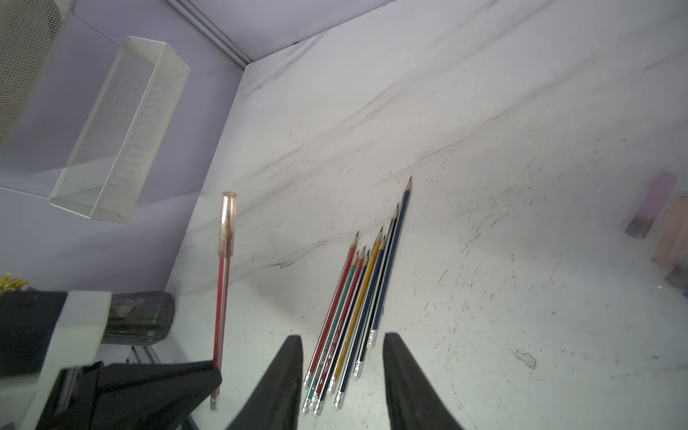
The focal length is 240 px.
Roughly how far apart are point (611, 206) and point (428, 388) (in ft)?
0.76

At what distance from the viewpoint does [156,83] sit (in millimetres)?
447

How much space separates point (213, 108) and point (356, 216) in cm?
57.8

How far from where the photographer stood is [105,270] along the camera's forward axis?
21.20 inches

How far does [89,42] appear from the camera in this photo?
18.54 inches

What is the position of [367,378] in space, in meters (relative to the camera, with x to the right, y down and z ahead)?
(0.030, 0.169, 0.258)

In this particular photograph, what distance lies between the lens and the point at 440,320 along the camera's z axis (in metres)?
0.23

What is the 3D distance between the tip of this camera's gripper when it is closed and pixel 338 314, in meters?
0.21

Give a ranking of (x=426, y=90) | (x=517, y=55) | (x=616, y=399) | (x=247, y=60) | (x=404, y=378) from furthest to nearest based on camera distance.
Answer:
1. (x=247, y=60)
2. (x=426, y=90)
3. (x=517, y=55)
4. (x=616, y=399)
5. (x=404, y=378)

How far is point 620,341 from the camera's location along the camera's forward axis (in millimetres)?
168

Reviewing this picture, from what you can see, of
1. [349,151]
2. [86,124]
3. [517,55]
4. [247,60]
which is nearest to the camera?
[517,55]

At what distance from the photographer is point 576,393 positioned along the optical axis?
173 millimetres

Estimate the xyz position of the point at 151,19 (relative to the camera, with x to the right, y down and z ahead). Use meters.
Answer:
(-0.430, -0.405, 0.550)

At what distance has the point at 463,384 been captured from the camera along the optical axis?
0.692ft

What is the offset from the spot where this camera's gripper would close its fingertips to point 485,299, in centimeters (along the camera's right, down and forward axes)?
(13.2, 2.5, 12.3)

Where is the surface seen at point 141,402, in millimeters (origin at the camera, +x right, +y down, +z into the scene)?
(-140, 127, 170)

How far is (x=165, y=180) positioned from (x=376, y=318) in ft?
2.01

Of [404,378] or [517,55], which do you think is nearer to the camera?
[404,378]

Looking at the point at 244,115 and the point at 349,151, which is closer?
the point at 349,151

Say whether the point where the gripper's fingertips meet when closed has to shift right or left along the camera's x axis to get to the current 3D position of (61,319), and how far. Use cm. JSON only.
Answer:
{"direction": "left", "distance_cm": 15.0}

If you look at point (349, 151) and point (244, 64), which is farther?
point (244, 64)

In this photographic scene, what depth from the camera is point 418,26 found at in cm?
35.6

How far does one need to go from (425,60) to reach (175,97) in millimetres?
487

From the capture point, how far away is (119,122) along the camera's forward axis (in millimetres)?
489

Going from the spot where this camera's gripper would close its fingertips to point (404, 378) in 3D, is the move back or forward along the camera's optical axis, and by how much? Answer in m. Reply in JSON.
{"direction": "back", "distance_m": 0.025}

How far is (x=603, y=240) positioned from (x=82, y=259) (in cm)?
81.7

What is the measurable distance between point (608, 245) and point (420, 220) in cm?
14.5
